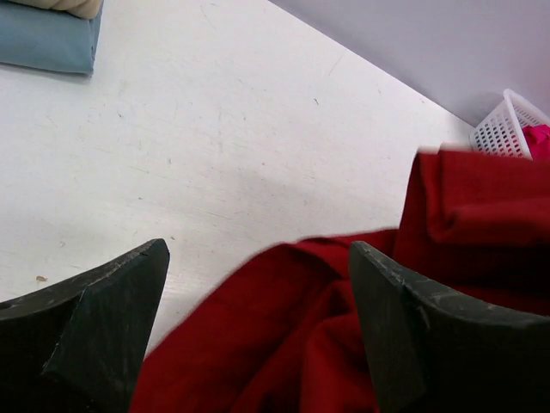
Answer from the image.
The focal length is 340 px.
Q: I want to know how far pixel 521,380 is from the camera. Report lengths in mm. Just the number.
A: 52
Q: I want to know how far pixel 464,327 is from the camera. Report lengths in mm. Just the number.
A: 60
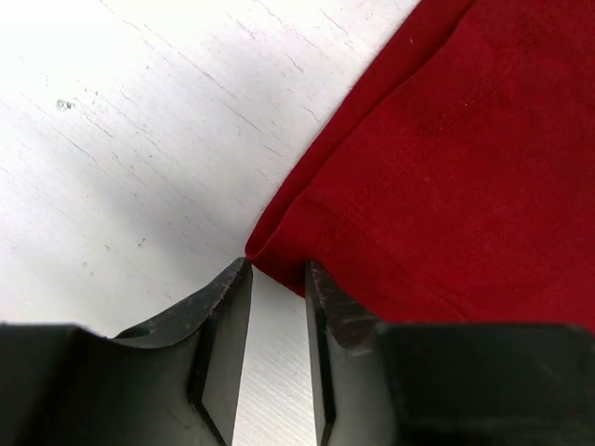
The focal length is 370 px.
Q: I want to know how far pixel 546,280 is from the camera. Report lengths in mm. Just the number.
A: 140
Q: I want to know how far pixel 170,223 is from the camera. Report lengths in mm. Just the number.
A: 157
